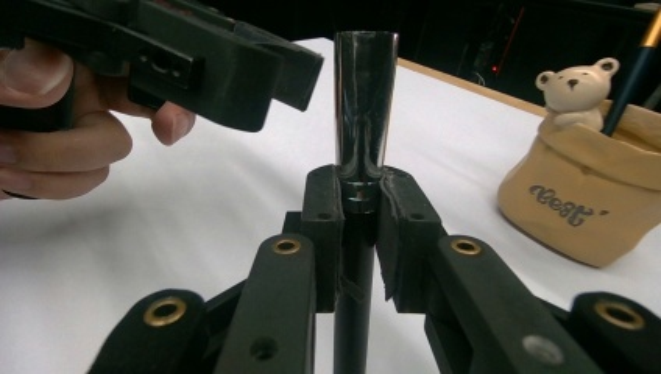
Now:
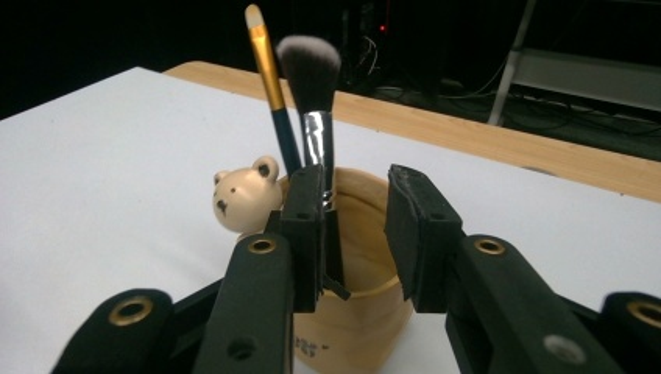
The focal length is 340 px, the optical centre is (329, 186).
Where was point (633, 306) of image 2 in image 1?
on the gripper
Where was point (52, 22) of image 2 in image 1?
out of view
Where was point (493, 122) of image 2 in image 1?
hidden
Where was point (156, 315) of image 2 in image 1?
on the gripper
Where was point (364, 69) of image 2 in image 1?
hidden
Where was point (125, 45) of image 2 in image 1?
[271, 30]
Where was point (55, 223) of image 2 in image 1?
[303, 118]
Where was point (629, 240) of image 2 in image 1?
out of view
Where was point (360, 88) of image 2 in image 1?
hidden
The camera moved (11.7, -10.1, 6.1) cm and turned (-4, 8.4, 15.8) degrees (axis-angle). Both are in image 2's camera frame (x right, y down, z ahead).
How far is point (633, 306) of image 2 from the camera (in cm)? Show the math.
Same point in image 1: it moves with the camera, so can't triangulate
Depth by eye ~ 5.7 cm
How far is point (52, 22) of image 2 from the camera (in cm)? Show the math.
Same point in image 1: out of view, so can't triangulate
Depth by eye ~ 94.0 cm
